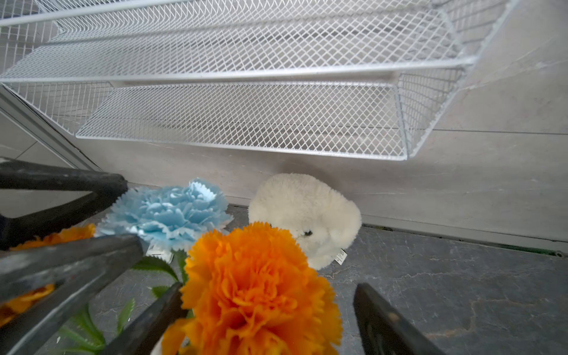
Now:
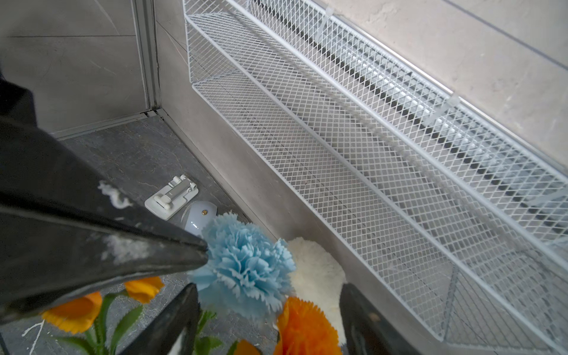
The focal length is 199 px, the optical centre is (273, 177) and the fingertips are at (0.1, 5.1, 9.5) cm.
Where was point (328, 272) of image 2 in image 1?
[297, 188]
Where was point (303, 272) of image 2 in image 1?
[276, 205]
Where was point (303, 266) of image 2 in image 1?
[272, 200]
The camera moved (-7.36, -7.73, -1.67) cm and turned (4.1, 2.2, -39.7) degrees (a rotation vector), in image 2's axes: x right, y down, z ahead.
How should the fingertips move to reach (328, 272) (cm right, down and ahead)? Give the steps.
Match in image 1: (297, 188)
Lens distortion: small, but non-square pixels can throw off triangulation
Depth ≈ 27.4 cm
Right of the camera ≈ 7.6 cm
Down from the camera ≈ 12.2 cm
Offset = (right, down, depth) − fingertips = (7.6, 12.2, 27.4) − (0.1, 5.1, 9.5) = (7.5, 7.1, 17.9) cm
Between the fingers? no
